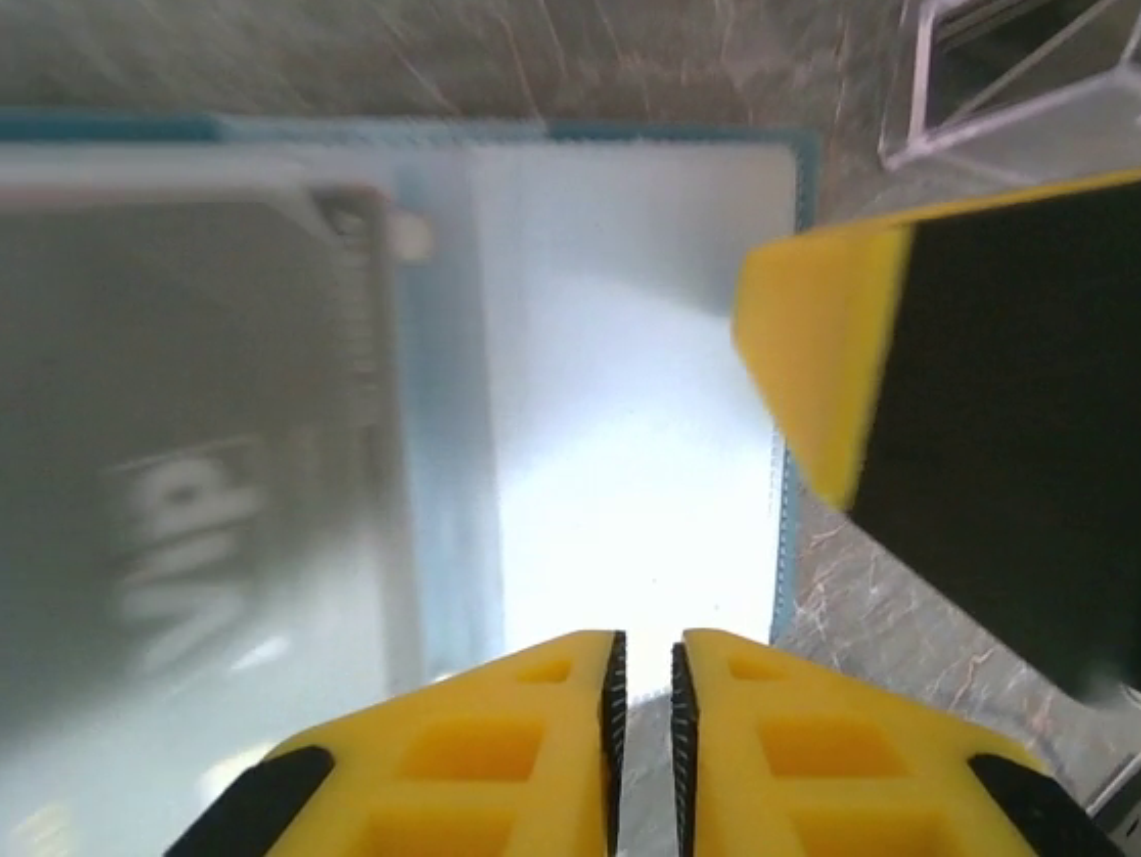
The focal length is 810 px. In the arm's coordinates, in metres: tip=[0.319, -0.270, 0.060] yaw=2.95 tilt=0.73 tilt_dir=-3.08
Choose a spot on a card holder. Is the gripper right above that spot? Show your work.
Card holder: pixel (608, 326)
Going straight down, the gripper lands at: (474, 538)
Error right in the picture ≈ 0.029 m
Error up in the picture ≈ 0.028 m
Picture right, in the arm's axes = (cos(yaw), sin(yaw)) = (cos(2.95), sin(2.95)) = (-0.982, 0.190)
Picture up, in the arm's axes = (-sin(yaw), cos(yaw)) = (-0.190, -0.982)
Move = error right · picture right + error up · picture up = 0.029 · (-0.982, 0.190) + 0.028 · (-0.190, -0.982) = (-0.034, -0.022) m
Goal = tip + move = (0.319, -0.270) + (-0.034, -0.022) = (0.285, -0.292) m
Distance to move = √((-0.034)² + (-0.022)²) = 0.040 m
Lined up (within 0.02 m)? 0.040 ≥ 0.02, so no
